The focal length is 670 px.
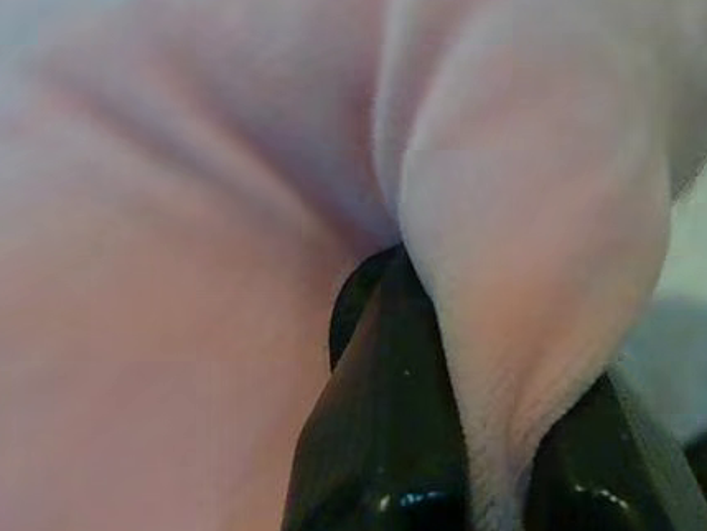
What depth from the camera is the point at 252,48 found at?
0.10 meters

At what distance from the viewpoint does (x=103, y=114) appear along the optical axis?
0.12 m

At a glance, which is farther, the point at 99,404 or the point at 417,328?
the point at 99,404

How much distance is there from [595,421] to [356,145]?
2.20 inches

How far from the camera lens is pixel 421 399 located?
0.194 feet

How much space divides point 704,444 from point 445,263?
0.994 feet

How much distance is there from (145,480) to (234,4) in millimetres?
71

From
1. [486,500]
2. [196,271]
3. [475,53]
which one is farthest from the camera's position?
[196,271]

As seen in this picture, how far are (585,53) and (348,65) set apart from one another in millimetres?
33

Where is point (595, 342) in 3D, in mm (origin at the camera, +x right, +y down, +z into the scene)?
(22, 7, 61)

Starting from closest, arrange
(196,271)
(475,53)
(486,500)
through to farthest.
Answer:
(486,500), (475,53), (196,271)

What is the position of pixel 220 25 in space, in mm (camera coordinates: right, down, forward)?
(-21, -38, 107)

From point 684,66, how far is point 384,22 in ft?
0.17

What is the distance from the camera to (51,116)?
0.386ft

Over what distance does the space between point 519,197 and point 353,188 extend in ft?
0.12

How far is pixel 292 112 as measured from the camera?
0.335 ft

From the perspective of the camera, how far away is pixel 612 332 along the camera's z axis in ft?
0.20

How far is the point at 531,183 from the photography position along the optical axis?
0.224ft

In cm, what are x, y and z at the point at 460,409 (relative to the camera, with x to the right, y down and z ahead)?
(1.0, 1.3, 6.1)

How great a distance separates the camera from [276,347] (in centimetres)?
9.6

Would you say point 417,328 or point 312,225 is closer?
point 417,328

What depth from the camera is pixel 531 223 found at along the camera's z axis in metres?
0.07

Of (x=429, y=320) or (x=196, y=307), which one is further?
(x=196, y=307)
